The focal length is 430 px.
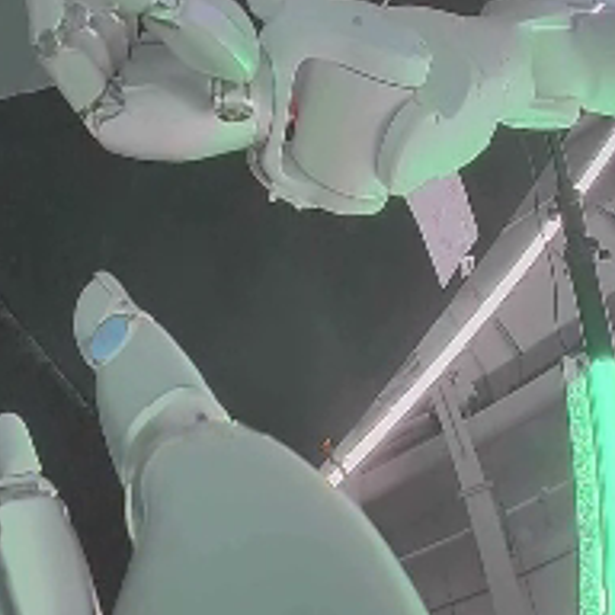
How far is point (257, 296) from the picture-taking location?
1.077 meters

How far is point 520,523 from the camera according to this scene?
2653 mm

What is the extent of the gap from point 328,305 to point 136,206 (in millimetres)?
528

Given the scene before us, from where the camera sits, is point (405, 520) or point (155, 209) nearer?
point (155, 209)

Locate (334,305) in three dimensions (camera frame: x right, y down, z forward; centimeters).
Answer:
(7.2, -0.4, 119.2)

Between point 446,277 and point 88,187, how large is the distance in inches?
40.54

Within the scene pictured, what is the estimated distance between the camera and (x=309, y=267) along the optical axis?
1140 millimetres

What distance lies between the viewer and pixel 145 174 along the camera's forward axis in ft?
2.953

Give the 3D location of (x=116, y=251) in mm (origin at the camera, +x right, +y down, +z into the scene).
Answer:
(-398, -113, 889)

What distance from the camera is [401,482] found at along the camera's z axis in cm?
302.6

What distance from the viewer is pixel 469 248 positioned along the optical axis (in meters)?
1.422

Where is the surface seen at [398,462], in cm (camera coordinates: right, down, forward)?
(69.6, 85.9, 314.7)

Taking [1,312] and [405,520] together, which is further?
[405,520]

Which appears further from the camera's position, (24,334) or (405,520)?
(405,520)

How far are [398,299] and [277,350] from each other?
1.312ft

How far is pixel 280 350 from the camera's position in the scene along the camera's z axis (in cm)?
112.5

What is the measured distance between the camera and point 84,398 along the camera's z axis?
0.870 meters

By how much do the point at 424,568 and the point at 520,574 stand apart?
66.6 cm

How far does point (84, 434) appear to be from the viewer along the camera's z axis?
84.5cm

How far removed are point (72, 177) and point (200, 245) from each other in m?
0.307

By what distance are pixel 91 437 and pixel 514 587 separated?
2.172 metres
